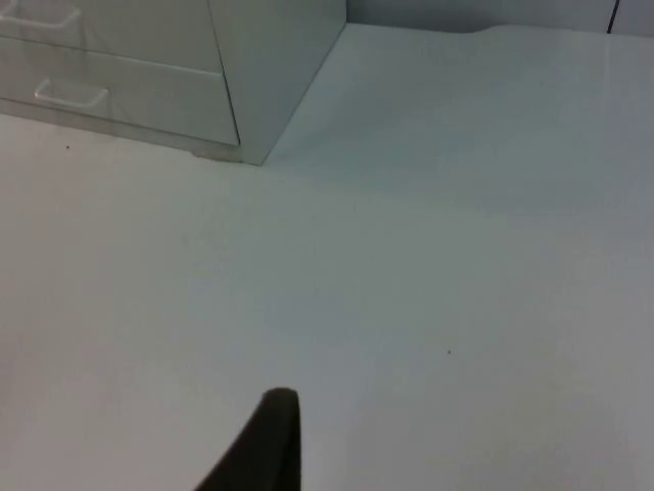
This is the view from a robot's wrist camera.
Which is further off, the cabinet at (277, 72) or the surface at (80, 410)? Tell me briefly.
It would be the cabinet at (277, 72).
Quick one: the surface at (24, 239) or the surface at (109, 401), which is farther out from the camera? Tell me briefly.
The surface at (24, 239), it's more distant.
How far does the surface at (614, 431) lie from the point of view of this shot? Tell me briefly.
The depth is 402 millimeters.
